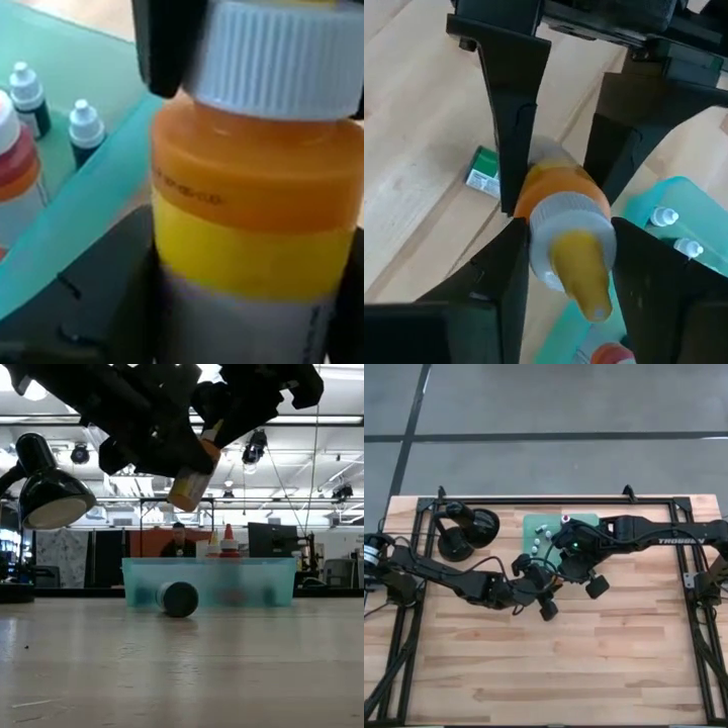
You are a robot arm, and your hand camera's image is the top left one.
Operator: How far from the camera would you say the orange-yellow bottle at pixel <256, 229> is? Roughly is fine. Tell me briefly.
Robot: 76 mm.
Operator: Can you tell me whether the spot at <119, 162> or the spot at <23, 159> is closer to the camera? Tell me briefly.
Robot: Going with the spot at <23, 159>.
Operator: whats closer to the camera the ribbed white cap at pixel <276, 54> or the spot at <46, 58>
Tell me briefly.
Robot: Going with the ribbed white cap at pixel <276, 54>.
Operator: What's the depth of the spot at <82, 66> in this frame? Roughly is fine. Tell me briefly.
Robot: Roughly 319 mm from the viewpoint.
Operator: What's the depth of the spot at <229, 260> in this frame? Roughly is fine. Tell me briefly.
Robot: Its depth is about 80 mm.
Operator: What is the distance between the camera and the spot at <42, 342>? Roughly is fine. Tell me briefly.
Robot: Looks like 61 mm.
Operator: Along the viewing direction, how far away is the spot at <310, 206>? Roughly is fine. Tell me briefly.
Robot: Depth: 75 mm.
